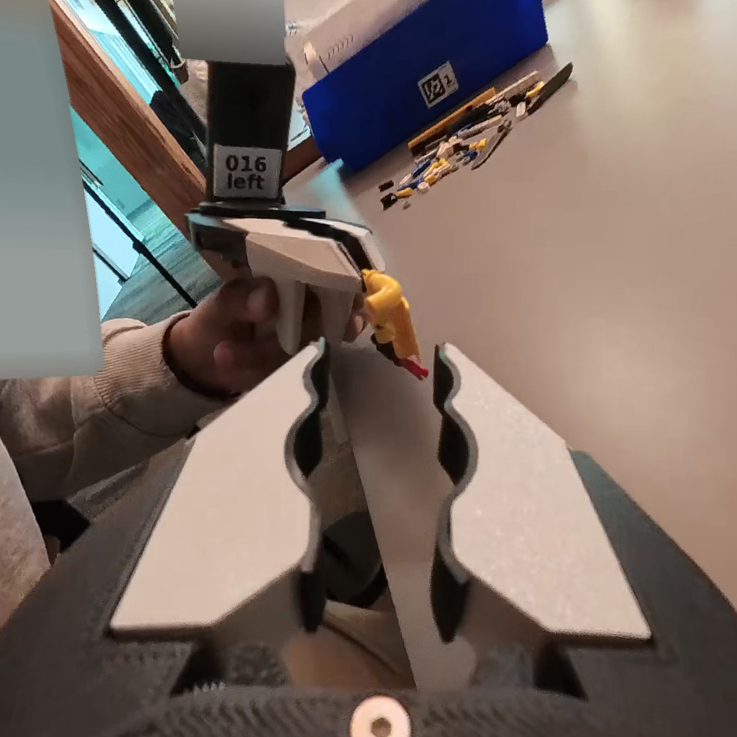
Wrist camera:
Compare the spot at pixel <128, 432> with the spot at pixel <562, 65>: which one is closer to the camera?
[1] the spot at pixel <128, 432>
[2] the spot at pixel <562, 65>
1

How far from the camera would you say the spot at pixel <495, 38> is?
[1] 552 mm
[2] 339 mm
1

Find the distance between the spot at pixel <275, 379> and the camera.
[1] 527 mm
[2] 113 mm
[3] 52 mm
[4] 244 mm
2

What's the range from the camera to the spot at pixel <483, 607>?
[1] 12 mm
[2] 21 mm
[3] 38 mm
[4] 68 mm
4

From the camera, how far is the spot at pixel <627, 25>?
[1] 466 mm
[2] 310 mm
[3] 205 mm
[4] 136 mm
1

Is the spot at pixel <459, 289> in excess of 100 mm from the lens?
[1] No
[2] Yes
2

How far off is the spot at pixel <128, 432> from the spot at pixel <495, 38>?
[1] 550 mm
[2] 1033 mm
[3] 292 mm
1

